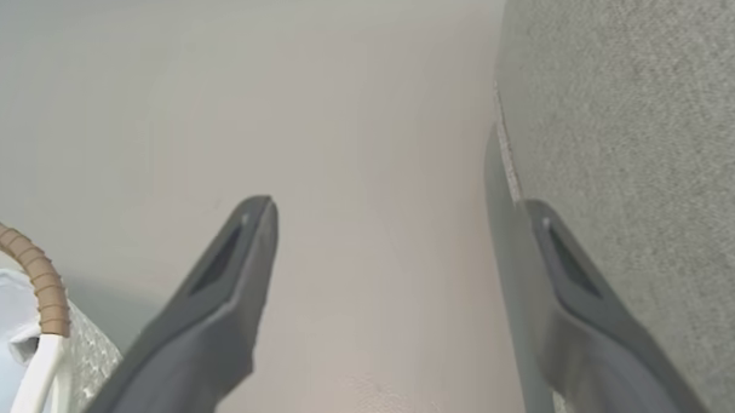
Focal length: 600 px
does the camera sit more than 19 centimetres from pixel (216, 167)
Write 1 for yes and 0 for no. -> 1
does the camera sit more than 20 centimetres from pixel (120, 293)
Write 1 for yes and 0 for no. -> 1
does the camera sit more than 4 centimetres from pixel (172, 395)
Write 1 for yes and 0 for no. -> 1
does the camera sit more than 20 centimetres from pixel (411, 150)
Write 1 for yes and 0 for no. -> 1
does the camera sit more than 36 centimetres from pixel (576, 155)
Write 1 for yes and 0 for no. -> 0
does the camera sit more than 80 centimetres from pixel (419, 332)
Write 1 for yes and 0 for no. -> 0
